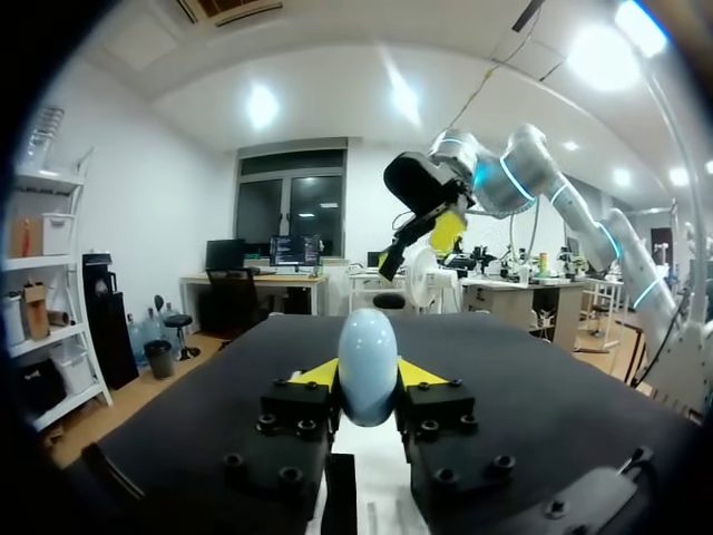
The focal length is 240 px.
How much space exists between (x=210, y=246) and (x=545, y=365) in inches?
115.39

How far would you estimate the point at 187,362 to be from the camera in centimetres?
149.8

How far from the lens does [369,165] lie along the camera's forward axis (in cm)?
273.2

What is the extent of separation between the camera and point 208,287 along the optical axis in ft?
8.023

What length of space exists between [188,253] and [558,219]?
5.018 metres

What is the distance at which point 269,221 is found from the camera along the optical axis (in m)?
2.880

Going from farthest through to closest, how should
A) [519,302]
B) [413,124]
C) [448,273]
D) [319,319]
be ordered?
[413,124], [519,302], [448,273], [319,319]

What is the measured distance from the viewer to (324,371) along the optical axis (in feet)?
0.334

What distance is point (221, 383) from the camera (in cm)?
26.0

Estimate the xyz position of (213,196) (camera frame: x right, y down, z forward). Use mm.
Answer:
(-2018, -994, 2484)

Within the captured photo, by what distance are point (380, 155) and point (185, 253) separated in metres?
2.639

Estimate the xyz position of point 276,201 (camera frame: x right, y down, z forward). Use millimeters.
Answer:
(-1201, -949, 2863)

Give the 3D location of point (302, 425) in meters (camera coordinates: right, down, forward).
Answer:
(-0.023, 0.054, 0.068)

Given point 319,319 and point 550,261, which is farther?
point 550,261

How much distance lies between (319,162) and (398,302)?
2.100 meters

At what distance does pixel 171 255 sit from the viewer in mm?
1819

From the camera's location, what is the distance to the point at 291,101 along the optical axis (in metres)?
1.785

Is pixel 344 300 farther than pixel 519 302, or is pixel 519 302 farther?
pixel 344 300

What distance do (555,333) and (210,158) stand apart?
13.527 feet

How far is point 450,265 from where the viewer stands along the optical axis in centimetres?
173.3

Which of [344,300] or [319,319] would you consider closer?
[319,319]

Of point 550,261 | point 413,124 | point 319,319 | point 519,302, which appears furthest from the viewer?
point 550,261

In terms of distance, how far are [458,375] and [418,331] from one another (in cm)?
22.8
